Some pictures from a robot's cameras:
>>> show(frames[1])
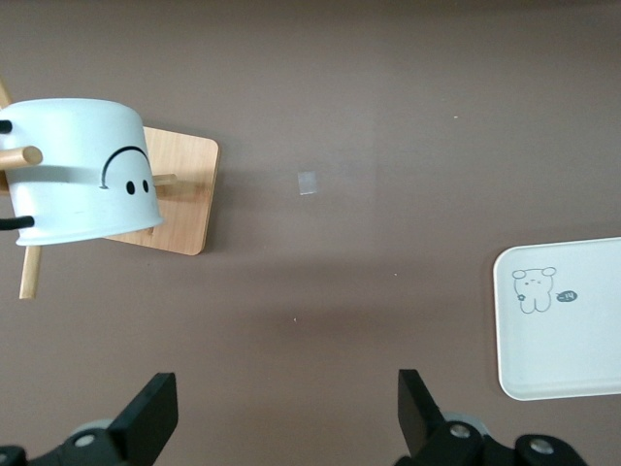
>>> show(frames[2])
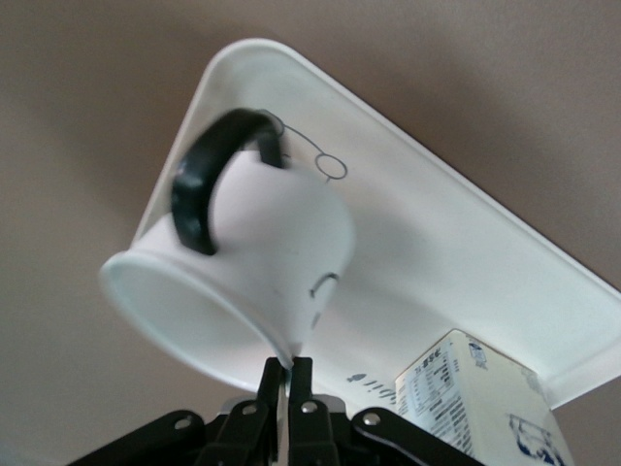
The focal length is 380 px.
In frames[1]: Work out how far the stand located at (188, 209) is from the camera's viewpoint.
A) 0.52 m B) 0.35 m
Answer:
A)
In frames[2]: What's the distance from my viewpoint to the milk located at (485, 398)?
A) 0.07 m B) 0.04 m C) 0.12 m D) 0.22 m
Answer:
D)
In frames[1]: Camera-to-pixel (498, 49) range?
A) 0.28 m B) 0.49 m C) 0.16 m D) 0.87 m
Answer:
B)
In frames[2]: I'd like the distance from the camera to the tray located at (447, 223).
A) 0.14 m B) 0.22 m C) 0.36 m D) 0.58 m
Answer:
B)
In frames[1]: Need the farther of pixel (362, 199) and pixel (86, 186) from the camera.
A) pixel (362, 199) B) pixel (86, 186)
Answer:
A)
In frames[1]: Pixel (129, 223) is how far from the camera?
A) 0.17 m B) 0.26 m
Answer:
B)
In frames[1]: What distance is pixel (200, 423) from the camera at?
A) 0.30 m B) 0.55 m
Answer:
B)
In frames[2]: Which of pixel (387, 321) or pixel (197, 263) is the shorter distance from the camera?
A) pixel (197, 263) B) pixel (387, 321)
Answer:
A)
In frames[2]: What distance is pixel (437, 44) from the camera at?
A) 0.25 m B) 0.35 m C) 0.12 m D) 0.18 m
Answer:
D)
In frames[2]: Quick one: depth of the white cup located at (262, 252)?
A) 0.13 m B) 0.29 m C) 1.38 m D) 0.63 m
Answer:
A)
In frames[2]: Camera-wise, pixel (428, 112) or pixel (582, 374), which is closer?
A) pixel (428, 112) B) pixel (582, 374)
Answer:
A)
